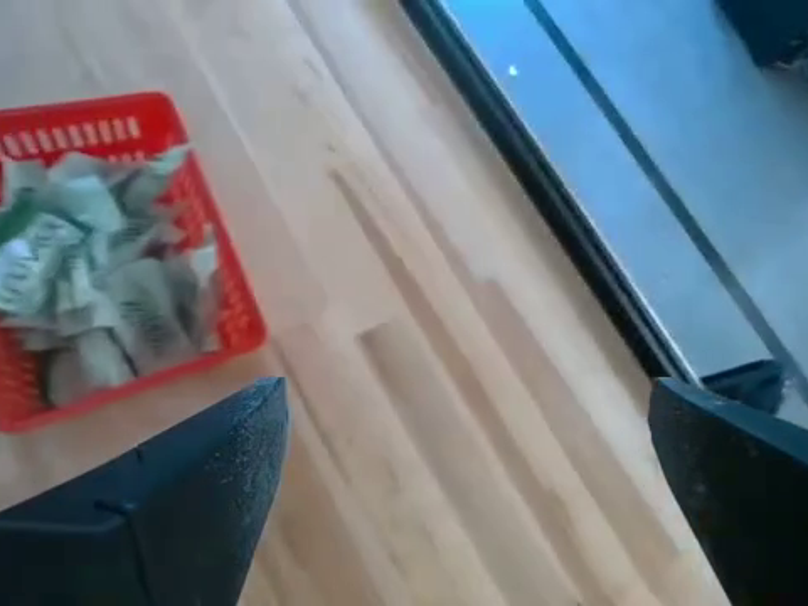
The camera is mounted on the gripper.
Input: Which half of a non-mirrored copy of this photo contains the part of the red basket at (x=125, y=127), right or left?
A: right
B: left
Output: B
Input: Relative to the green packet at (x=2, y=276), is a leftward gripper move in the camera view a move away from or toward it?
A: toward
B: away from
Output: A
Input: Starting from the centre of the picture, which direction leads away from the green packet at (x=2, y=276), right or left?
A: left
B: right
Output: B
